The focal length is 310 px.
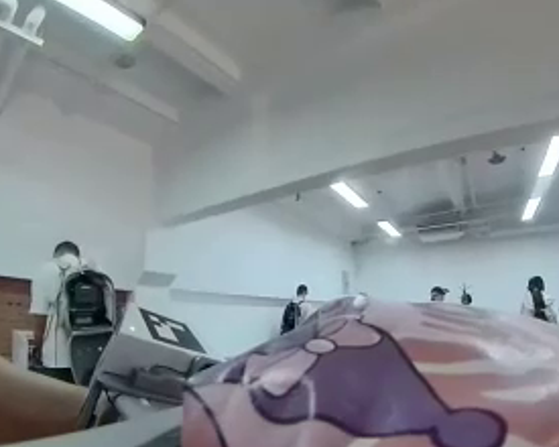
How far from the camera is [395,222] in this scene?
16.542 feet

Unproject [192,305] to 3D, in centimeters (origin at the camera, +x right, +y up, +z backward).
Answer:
(-98.9, -92.0, -330.6)

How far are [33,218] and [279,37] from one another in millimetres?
2535

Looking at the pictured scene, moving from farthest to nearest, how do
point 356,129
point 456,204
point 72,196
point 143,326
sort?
point 456,204 > point 72,196 > point 356,129 > point 143,326

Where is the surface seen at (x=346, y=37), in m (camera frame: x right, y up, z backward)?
(0.499, 1.409, -2.139)

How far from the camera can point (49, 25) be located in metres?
1.896

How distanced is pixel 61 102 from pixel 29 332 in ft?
6.893

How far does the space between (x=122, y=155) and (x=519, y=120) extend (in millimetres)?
3297

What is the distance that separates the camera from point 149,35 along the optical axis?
2027 millimetres

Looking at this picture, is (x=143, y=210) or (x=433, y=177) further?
(x=433, y=177)

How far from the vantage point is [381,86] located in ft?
6.389

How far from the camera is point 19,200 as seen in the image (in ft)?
6.943

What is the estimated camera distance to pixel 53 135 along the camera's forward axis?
239.2 cm

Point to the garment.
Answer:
[446, 417]

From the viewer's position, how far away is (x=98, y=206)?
2670 millimetres

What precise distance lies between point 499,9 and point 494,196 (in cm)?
346.1

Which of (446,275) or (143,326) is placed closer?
(143,326)

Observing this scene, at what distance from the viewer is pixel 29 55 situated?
2.150 m
